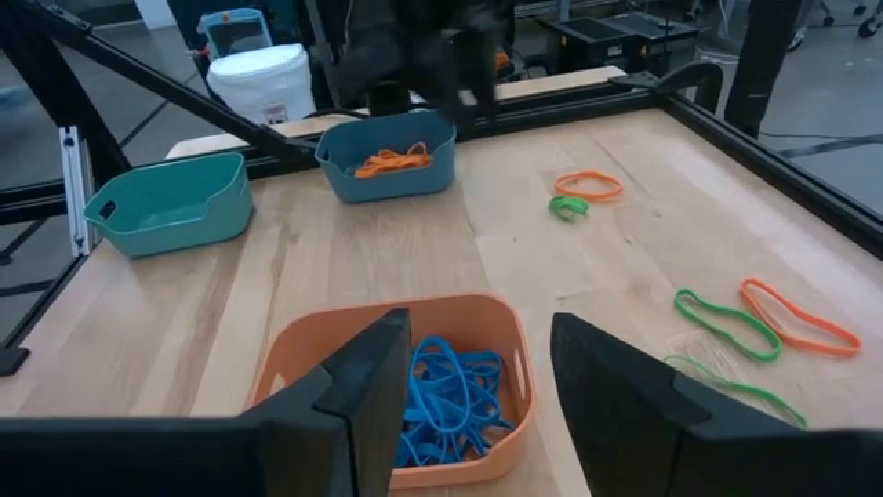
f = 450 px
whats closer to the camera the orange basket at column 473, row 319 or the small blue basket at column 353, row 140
the orange basket
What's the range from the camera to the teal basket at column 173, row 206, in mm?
532 millimeters
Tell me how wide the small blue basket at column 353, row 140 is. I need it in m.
0.142 meters
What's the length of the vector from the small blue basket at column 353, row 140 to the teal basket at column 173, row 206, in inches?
9.0 inches
